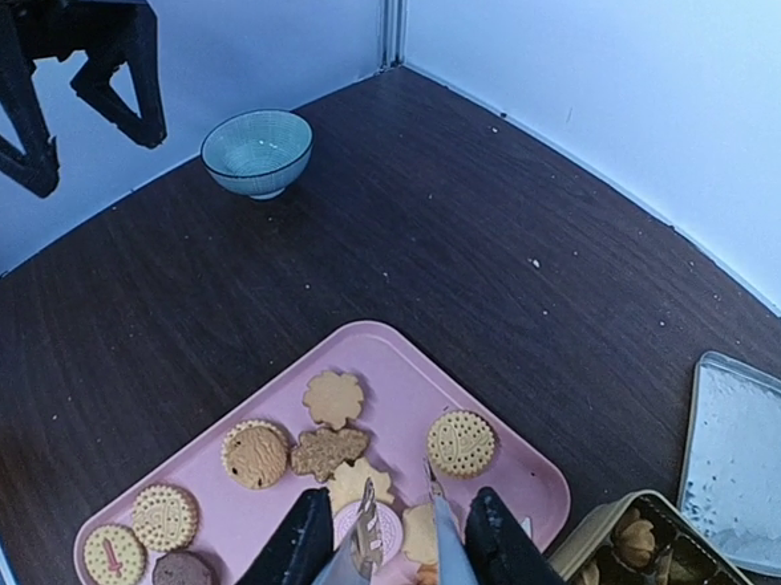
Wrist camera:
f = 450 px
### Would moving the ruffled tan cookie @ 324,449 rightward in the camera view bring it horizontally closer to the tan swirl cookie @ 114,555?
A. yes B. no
B

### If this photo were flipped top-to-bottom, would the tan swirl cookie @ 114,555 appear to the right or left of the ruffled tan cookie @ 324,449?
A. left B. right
A

